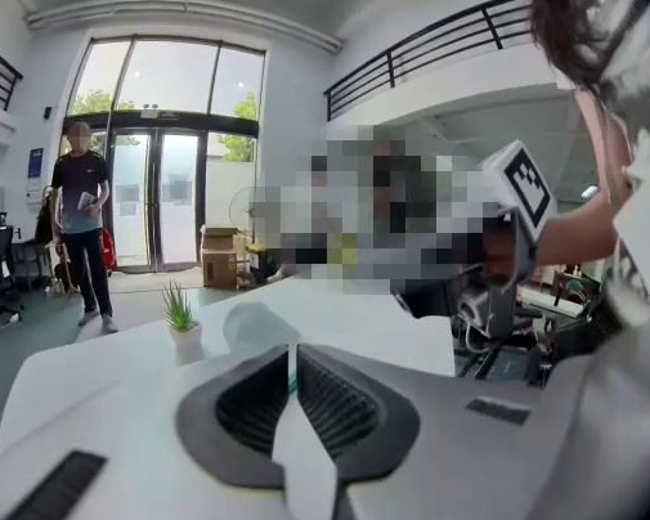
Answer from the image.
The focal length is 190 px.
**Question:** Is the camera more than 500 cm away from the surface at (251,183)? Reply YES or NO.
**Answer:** NO

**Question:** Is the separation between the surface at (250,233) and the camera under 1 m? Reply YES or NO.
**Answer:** NO

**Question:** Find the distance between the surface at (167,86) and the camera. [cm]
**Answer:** About 180.7 cm

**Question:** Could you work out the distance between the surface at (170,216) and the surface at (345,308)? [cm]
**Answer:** About 324.3 cm

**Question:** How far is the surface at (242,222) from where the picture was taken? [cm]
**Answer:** About 290.2 cm

